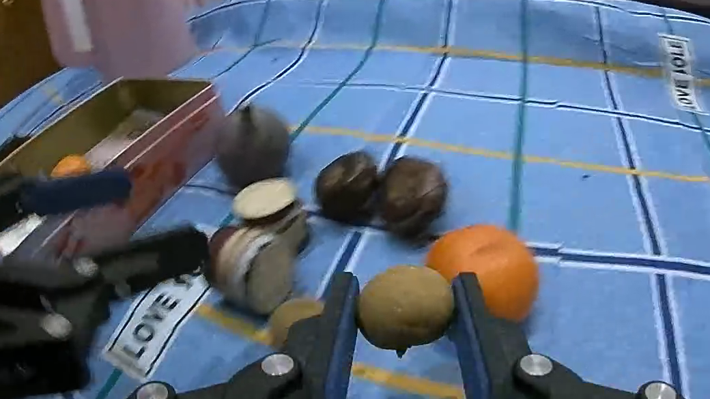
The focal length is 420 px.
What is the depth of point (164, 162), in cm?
24.2
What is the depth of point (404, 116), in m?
0.306
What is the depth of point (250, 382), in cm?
6.9
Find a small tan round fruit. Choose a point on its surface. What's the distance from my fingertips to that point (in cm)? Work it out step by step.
Where the fingertips would meet: at (404, 291), depth ≈ 12.9 cm
Small tan round fruit: at (405, 307), depth ≈ 10.5 cm
Ahead = object depth - fingertip depth = 10.5 - 12.9 = -2.4 cm
Right of the fingertips ≈ 0.0 cm
Down from the fingertips ≈ -0.2 cm
Straight-line distance = sqrt(ahead^2 + right^2 + down^2) = sqrt((-2.4)^2 + 0.0^2 + (-0.2)^2) = 2.4 cm
